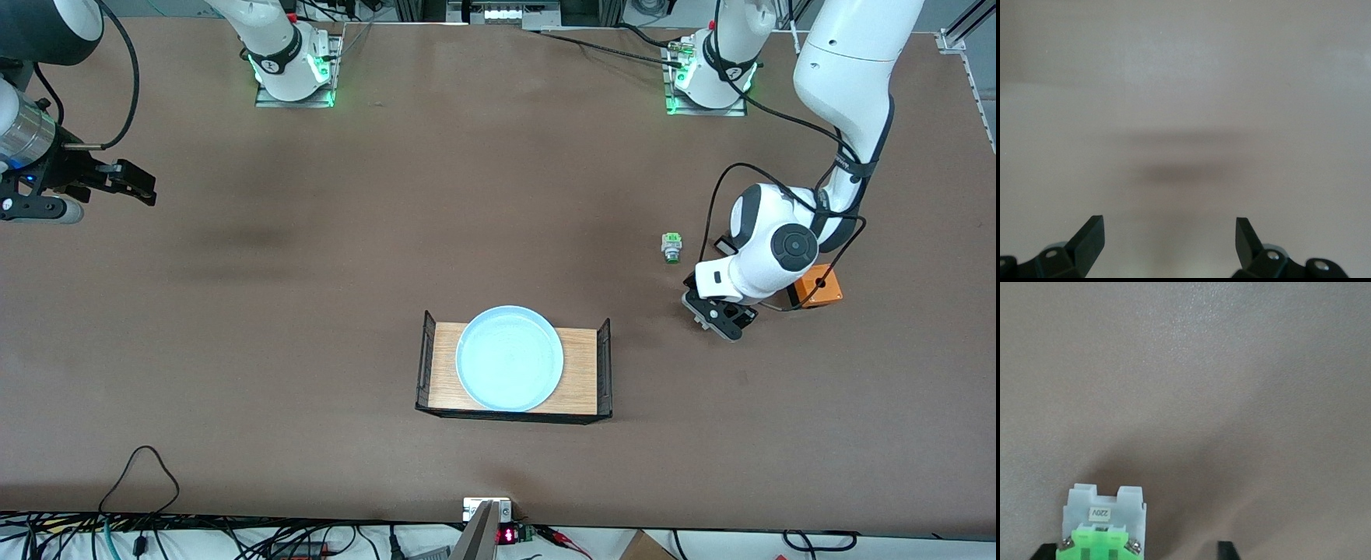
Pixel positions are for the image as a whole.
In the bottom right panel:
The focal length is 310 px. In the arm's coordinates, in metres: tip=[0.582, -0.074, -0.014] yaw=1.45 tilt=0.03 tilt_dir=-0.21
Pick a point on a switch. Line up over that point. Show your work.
Switch: pixel (1100, 556)
Spot straight below the gripper: (1138, 552)
Offset right in the picture ≈ -0.014 m
Offset up in the picture ≈ 0.015 m
Picture right, in the arm's axes = (cos(yaw), sin(yaw)) = (cos(1.45), sin(1.45)) = (0.121, 0.993)
Picture up, in the arm's axes = (-sin(yaw), cos(yaw)) = (-0.993, 0.121)
Move = offset right × picture right + offset up × picture up = -0.014 × (0.121, 0.993) + 0.015 × (-0.993, 0.121) = (-0.017, -0.012) m
Target = tip + move = (0.582, -0.074) + (-0.017, -0.012) = (0.565, -0.086) m
Distance to move = √((-0.017)² + (-0.012)²) = 0.021 m
Lined up before the move (within 0.02 m)? 0.021 ≥ 0.02, so no
